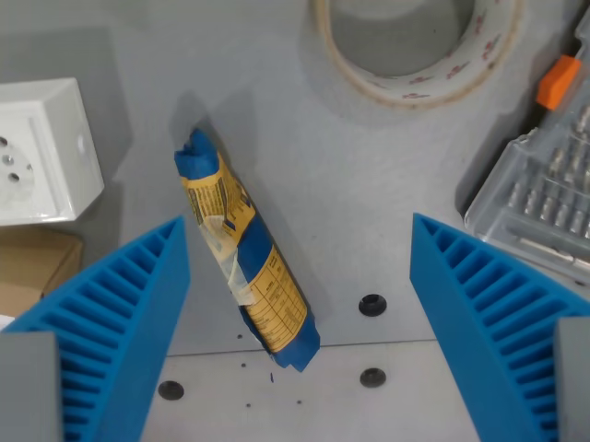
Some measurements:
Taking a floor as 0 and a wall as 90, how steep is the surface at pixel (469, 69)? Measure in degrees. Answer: ~87°.
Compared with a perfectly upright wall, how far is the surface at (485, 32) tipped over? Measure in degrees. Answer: ~1°.
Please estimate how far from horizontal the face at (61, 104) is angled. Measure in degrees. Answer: ~88°.
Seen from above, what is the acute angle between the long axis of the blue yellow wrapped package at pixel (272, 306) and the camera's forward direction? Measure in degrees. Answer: ~22°.
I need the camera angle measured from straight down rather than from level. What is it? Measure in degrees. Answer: ~26°.
